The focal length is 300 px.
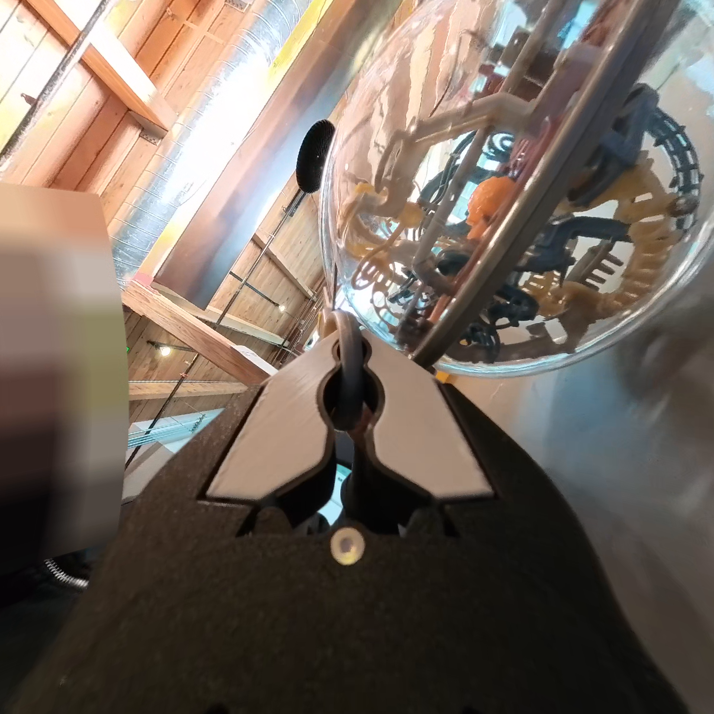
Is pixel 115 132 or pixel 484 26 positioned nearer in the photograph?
pixel 484 26

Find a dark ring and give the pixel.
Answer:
[349,370]

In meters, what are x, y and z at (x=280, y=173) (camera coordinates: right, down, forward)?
(-0.647, -1.550, 2.525)

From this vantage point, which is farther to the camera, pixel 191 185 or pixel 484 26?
pixel 191 185

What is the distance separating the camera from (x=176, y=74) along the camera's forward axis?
233.8 centimetres

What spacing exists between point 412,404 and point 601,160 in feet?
0.315

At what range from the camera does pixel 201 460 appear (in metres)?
0.071

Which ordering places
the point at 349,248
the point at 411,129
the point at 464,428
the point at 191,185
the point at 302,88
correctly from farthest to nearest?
the point at 302,88 > the point at 191,185 > the point at 349,248 > the point at 411,129 > the point at 464,428

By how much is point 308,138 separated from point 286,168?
0.956 m

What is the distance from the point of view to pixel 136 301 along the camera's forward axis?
2268 mm

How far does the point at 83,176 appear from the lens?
219.5cm

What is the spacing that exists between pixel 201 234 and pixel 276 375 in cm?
293.6

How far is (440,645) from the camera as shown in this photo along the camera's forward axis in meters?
0.041

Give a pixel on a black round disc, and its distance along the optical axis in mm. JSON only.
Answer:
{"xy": [314, 160], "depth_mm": 1822}

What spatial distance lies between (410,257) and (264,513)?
9.8cm

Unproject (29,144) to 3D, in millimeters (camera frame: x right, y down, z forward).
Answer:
(-2049, -1331, 1877)

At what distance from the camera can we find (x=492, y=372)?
0.479ft

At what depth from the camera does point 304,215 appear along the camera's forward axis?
4997 mm

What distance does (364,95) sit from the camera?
126 millimetres
